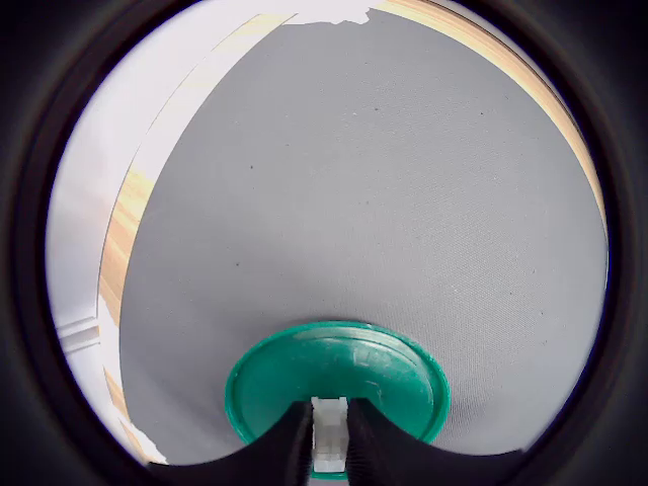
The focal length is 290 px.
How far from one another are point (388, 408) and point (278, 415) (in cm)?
4.1

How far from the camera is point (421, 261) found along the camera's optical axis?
0.295 ft

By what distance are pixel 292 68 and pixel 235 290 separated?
0.307 ft

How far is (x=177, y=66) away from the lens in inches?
3.59

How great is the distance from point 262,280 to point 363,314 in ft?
0.12

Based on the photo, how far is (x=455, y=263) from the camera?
89mm

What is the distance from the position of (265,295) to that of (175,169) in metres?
0.07

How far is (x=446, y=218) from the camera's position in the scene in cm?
8.9

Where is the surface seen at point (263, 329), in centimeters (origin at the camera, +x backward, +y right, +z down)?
(-9.4, -2.2, 2.7)

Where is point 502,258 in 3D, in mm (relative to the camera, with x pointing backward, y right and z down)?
(-87, 66, 3)

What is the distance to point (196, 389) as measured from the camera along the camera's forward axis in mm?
97

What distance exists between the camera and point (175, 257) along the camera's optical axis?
9.8cm

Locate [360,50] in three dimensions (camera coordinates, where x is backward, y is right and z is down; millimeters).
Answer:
(-93, 15, -91)

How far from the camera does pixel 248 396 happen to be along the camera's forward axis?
9.0 cm

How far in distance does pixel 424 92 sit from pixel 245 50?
0.09 metres

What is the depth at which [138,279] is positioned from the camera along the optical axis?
3.96 inches

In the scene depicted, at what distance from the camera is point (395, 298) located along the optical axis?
0.09 m
